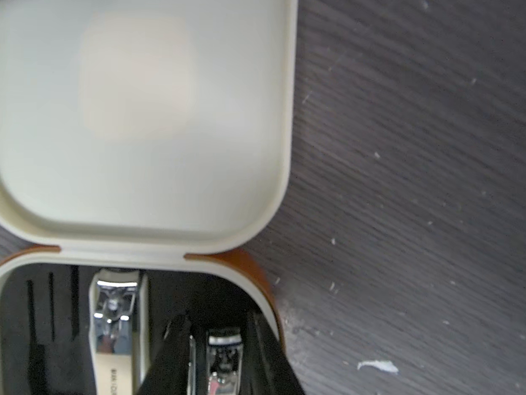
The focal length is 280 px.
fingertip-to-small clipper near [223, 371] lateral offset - left: 0.2cm
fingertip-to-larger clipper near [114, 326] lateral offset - left: 4.0cm
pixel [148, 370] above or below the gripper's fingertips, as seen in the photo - below
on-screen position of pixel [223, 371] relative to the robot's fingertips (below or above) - below
